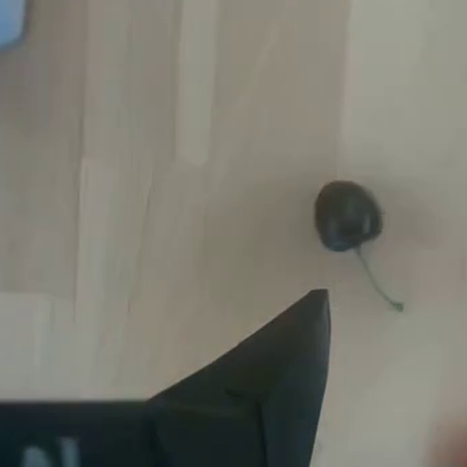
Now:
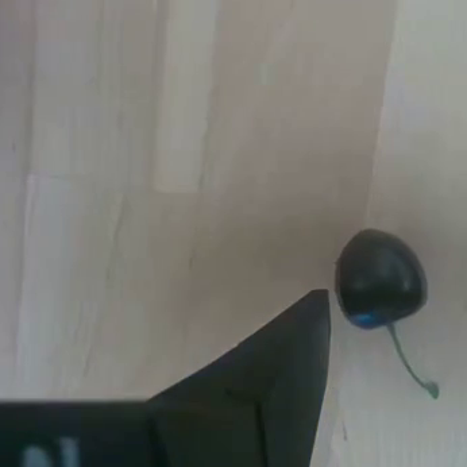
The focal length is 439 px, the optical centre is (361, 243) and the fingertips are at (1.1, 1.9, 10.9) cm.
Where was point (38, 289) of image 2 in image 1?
[89, 249]
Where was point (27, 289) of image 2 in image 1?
[81, 250]
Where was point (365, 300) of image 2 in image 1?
[337, 231]
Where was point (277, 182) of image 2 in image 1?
[266, 152]
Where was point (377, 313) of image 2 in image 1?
[347, 239]
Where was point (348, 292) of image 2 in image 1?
[324, 226]
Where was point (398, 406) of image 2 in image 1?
[372, 319]
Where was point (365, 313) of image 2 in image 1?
[338, 240]
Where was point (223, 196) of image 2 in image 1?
[227, 164]
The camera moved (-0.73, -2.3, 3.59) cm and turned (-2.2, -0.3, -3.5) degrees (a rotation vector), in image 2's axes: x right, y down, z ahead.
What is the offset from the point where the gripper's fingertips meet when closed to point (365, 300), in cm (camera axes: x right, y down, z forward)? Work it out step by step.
Match in image 1: (337, 231)
Lens distortion: small
Without the rotation = (337, 231) rotated by (2.2, 0.3, 3.5) degrees = (341, 213)
Shift in y = 213 - 300 = -87 px
Pixels from centre = 213 - 243 = -30 px
Depth = (focal length · move down - pixels from centre · move ahead) / shift = (439 · (-2.3) - (-30) · 3.59) / (-87) = (-1009.7 - (-107.7)) / (-87) = -902 / (-87) = 10.4 cm
Right of the camera = (x - centre x) · depth / focal length = (365 - 361) · 10.4 / 439 = 0.1 cm
Down from the camera = (y - centre y) · depth / focal length = (300 - 243) · 10.4 / 439 = 1.4 cm
Offset = (right, down, depth) - fingertips = (0.1, 1.4, 10.4) - (1.1, 1.9, 10.9) = (-1.0, -0.5, -0.5) cm
Is that point where the fingertips would close? yes
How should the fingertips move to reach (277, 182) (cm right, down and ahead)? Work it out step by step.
Match in image 1: (266, 152)
Lens distortion: small
Without the rotation = (266, 152) rotated by (2.2, 0.3, 3.5) degrees = (274, 129)
Shift in y = 129 - 182 = -53 px
Pixels from centre = 129 - 243 = -114 px
Depth = (focal length · move down - pixels from centre · move ahead) / shift = (439 · (-2.3) - (-114) · 3.59) / (-53) = (-1009.7 - (-409.26)) / (-53) = -600.44 / (-53) = 11.3 cm
Right of the camera = (x - centre x) · depth / focal length = (277 - 361) · 11.3 / 439 = -2.2 cm
Down from the camera = (y - centre y) · depth / focal length = (182 - 243) · 11.3 / 439 = -1.6 cm
Offset = (right, down, depth) - fingertips = (-2.2, -1.6, 11.3) - (1.1, 1.9, 10.9) = (-3.3, -3.5, 0.4) cm
Is that point where the fingertips would close? no
